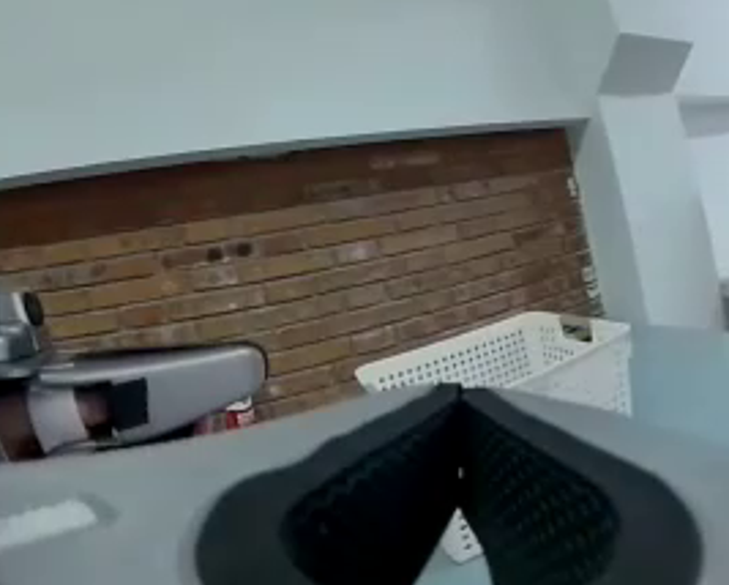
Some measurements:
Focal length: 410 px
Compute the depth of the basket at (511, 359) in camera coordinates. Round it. 74 cm
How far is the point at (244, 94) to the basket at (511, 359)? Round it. 82 cm
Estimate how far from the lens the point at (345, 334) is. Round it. 112 cm
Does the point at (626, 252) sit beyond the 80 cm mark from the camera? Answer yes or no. yes
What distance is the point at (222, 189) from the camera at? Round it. 103 cm
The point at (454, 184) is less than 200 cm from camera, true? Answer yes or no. yes
